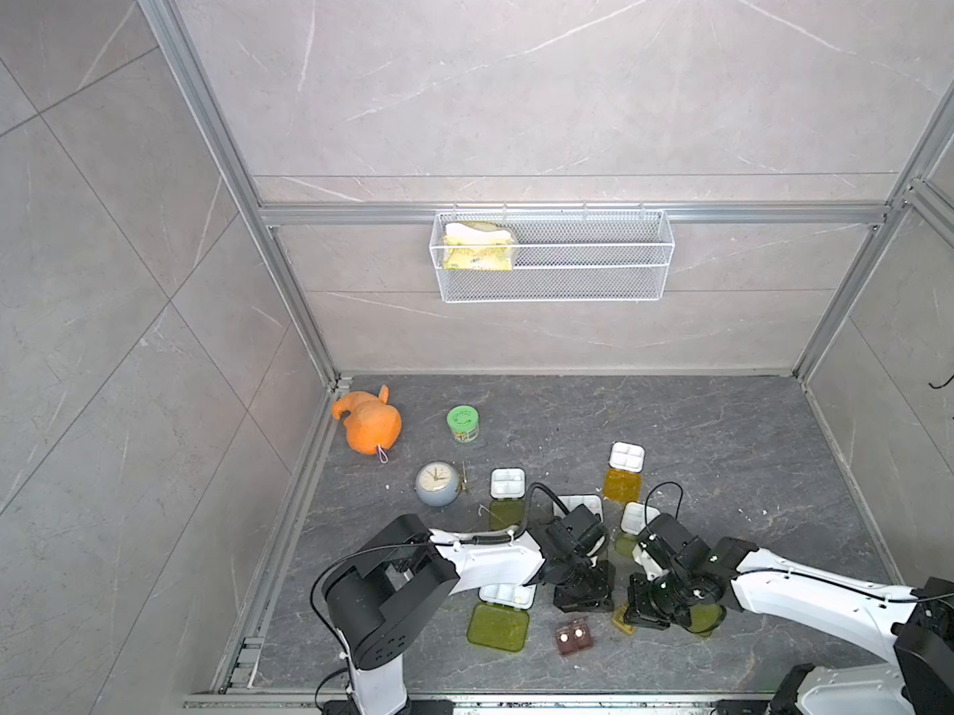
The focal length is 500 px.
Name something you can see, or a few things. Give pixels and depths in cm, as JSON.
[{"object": "green lidded round jar", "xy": [463, 420], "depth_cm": 107.8}, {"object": "amber pillbox at back", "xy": [622, 481], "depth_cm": 104.0}, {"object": "orange plush toy", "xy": [372, 424], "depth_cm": 103.0}]
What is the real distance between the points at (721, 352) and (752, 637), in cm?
66.2
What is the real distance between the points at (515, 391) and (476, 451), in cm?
19.5
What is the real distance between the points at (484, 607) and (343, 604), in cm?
41.8
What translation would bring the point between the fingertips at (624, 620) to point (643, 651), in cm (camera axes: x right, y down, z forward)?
3.1, 5.2, 0.1
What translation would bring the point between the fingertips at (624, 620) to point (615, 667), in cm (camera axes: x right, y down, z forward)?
-1.7, 7.0, -1.5
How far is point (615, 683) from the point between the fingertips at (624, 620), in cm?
9.6
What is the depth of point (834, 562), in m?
0.93
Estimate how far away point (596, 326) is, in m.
1.16
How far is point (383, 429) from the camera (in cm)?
103.2
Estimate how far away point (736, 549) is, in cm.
62.7
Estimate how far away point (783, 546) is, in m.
0.95
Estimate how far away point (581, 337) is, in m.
1.19
